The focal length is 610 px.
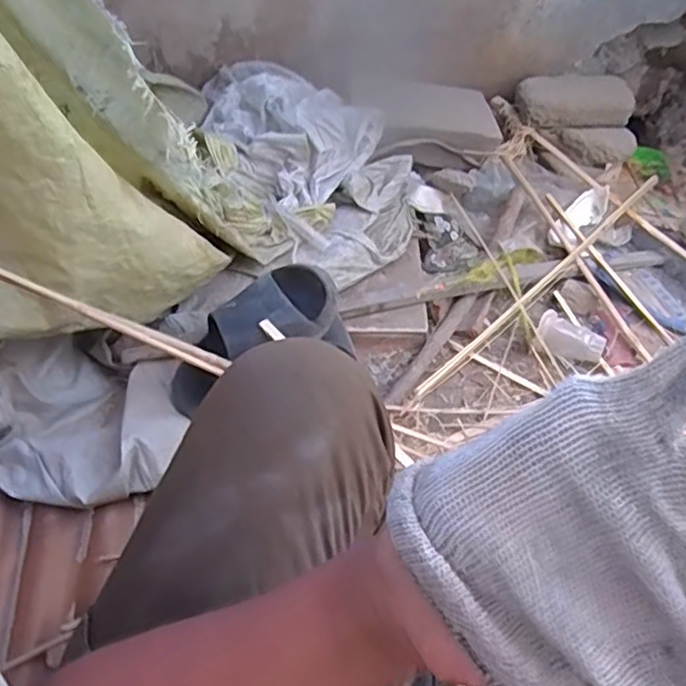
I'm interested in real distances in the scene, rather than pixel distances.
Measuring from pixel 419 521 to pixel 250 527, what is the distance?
158 millimetres

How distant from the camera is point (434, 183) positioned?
1.140 meters

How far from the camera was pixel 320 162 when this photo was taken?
3.281 feet

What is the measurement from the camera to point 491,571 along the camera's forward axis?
0.227 m

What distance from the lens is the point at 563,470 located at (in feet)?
0.707

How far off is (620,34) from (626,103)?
0.446ft

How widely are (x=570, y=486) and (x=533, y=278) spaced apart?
2.675 feet

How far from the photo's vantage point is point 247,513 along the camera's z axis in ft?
1.189

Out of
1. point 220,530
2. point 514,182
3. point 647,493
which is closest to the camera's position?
point 647,493

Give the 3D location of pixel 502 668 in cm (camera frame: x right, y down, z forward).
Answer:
(5.9, 12.2, 23.2)

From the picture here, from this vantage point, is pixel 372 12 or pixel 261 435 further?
pixel 372 12

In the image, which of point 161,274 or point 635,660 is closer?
point 635,660

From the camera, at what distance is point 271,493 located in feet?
1.197

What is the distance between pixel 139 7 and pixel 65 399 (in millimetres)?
719

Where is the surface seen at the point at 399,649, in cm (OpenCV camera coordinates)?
(2.4, 13.0, 26.3)

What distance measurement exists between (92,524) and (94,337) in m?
0.259

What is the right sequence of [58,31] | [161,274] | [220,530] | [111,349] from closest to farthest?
[220,530], [58,31], [161,274], [111,349]

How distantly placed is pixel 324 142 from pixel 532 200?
390 mm

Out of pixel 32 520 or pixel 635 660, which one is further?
pixel 32 520

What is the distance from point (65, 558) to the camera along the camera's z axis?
770 millimetres

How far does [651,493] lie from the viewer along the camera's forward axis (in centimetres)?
21.0

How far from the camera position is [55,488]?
76.7 cm

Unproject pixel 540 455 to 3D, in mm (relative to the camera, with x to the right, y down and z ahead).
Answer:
(70, 40, 218)
